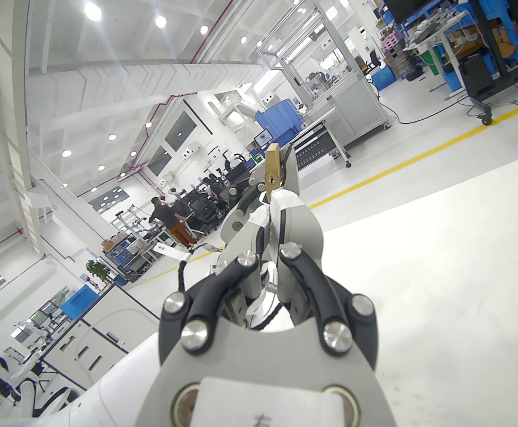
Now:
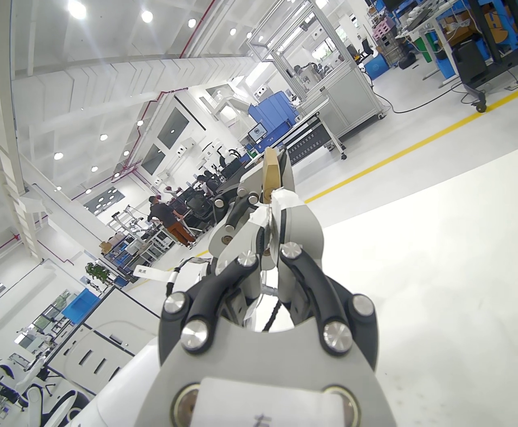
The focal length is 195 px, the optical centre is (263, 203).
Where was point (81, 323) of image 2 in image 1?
[79, 319]
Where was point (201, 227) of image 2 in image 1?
[203, 229]
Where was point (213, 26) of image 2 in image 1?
[224, 33]
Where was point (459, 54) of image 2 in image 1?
[466, 67]
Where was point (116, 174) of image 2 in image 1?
[122, 174]
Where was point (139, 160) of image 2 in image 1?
[145, 161]
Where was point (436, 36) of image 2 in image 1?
[443, 50]
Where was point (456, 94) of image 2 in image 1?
[462, 107]
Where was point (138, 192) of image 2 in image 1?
[143, 192]
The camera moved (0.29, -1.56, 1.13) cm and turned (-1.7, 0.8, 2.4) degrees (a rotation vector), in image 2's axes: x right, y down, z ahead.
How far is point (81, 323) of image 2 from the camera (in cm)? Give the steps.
Same point in image 1: (79, 319)
Lens distortion: too large to triangulate
Depth ≈ 154.0 cm
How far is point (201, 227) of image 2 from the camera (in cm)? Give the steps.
Same point in image 1: (203, 229)
Lens distortion: small
With the camera's turn undone = (203, 229) rotated by (1.7, -0.8, -2.4) degrees = (201, 226)
Shift in y = 226 - 227 = -1 px, too small to triangulate
Depth ≈ 463.7 cm
